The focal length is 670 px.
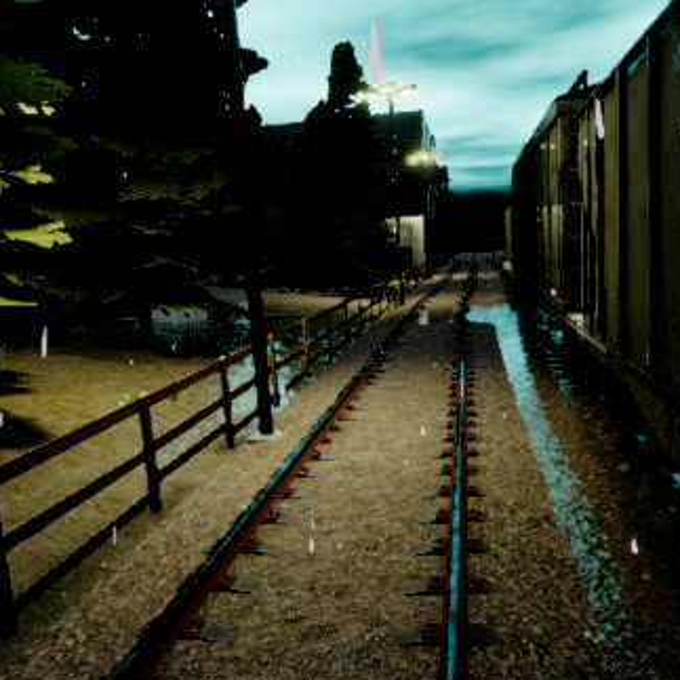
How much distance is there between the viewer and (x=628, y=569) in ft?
18.0

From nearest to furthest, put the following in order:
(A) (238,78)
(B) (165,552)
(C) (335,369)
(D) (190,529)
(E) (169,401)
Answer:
(B) (165,552) < (D) (190,529) < (A) (238,78) < (E) (169,401) < (C) (335,369)

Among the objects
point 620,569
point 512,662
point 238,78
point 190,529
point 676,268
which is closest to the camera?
point 512,662

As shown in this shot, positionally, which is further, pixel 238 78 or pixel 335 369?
pixel 335 369

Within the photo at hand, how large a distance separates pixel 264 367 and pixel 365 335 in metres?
12.2

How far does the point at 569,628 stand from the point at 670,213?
127 inches

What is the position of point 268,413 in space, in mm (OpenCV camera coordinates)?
(-1090, 1159, 10481)

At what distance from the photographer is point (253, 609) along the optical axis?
5313 mm

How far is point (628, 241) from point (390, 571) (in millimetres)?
3910

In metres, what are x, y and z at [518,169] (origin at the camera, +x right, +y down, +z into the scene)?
(4.94, -4.65, 18.38)

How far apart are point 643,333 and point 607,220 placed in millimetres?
1909

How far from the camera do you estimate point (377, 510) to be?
23.4 feet

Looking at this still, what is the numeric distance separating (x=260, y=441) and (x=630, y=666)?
685 centimetres

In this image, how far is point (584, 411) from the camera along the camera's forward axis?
34.1 feet

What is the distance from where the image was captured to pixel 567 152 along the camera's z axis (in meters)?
10.6

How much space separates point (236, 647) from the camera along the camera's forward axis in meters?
4.81

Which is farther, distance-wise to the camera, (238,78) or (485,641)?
(238,78)

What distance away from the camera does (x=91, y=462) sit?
8954mm

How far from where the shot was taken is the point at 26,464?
582 centimetres

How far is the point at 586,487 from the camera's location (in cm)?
736

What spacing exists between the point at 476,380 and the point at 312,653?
926cm

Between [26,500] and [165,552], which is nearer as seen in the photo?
[165,552]

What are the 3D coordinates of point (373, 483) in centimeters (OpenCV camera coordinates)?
(41, 172, 797)
